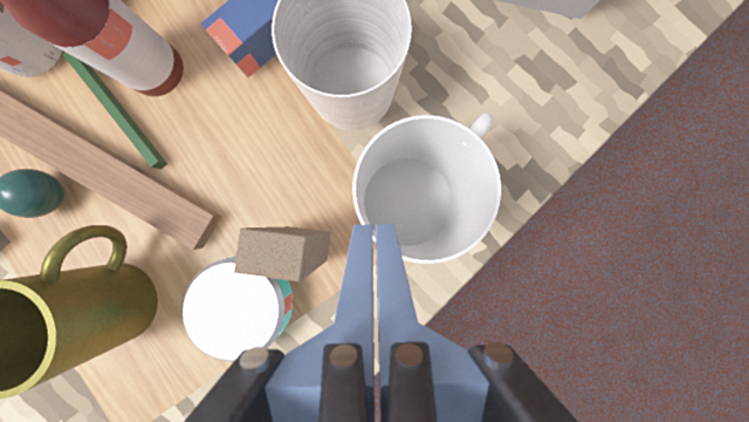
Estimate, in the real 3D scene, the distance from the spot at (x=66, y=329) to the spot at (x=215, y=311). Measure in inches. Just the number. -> 3.5
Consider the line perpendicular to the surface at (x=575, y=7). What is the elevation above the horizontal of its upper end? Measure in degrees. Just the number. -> 0
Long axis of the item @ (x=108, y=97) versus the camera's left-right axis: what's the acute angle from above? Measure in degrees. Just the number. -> 51
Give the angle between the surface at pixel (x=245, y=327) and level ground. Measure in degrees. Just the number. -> 0
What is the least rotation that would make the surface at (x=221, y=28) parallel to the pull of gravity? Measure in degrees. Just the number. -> 90
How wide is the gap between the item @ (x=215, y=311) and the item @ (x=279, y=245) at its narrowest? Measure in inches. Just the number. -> 0.4
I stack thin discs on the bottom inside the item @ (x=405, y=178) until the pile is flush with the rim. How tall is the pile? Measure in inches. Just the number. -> 4.3
